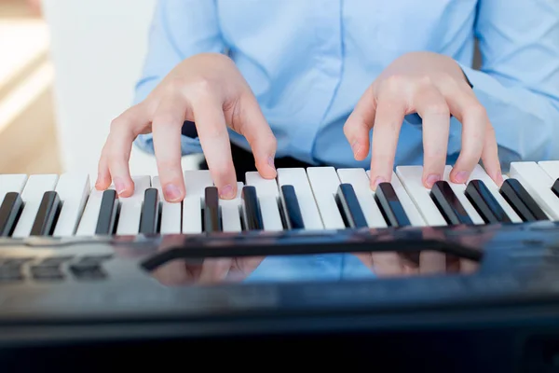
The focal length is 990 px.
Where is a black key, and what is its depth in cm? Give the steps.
Pixel: (150, 212)
Edge pixels: (147, 233), (152, 187)
Apparent size = sqrt((152 - 147)^2 + (233 - 187)^2) = 46 px
Real size: about 3.3 cm
Depth = focal length * real size / apparent size = 990 * 3.3 / 46 = 71.0 cm
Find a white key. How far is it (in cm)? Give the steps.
Pixel: (33, 201)
Edge pixels: (17, 237), (45, 174)
Apparent size = sqrt((45 - 17)^2 + (237 - 174)^2) = 69 px
Real size: about 5.2 cm
Depth = focal length * real size / apparent size = 990 * 5.2 / 69 = 74.6 cm
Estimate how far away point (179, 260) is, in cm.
61.8
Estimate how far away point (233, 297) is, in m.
0.559
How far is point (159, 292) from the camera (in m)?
0.563
